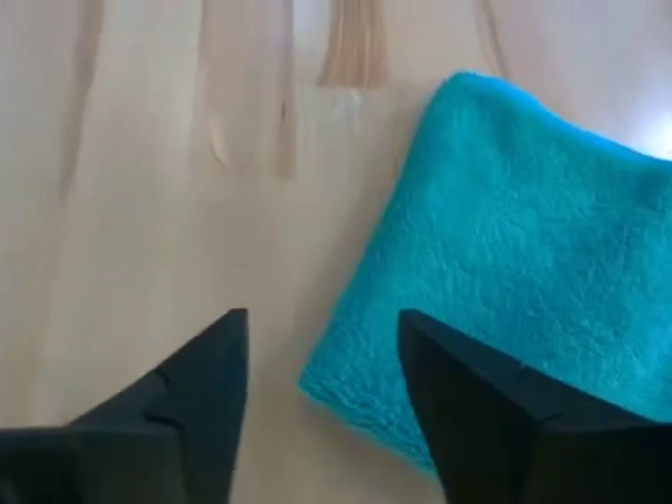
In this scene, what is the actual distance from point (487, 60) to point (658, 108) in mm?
84

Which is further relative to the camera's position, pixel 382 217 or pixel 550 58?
pixel 550 58

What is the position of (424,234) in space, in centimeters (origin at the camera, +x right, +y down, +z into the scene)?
(3.3, -0.7, 17.4)

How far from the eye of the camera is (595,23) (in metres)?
0.250

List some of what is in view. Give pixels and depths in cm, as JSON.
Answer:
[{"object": "teal towel", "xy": [546, 266], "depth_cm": 17.6}]

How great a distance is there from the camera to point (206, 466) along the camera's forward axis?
0.221ft

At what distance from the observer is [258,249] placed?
17.1 centimetres

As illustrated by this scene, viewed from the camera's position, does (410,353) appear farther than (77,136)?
No

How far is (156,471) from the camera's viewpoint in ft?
0.150

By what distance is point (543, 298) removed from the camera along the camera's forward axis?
171 millimetres

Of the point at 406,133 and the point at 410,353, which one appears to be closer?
the point at 410,353

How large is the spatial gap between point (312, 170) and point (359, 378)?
0.086m

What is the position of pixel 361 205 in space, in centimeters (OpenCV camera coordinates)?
(1.0, -1.9, 18.6)

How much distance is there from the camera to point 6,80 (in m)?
0.182

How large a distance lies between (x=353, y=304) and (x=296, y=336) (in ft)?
0.076

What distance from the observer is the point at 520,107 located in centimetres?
19.9

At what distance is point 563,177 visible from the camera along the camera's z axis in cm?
19.2
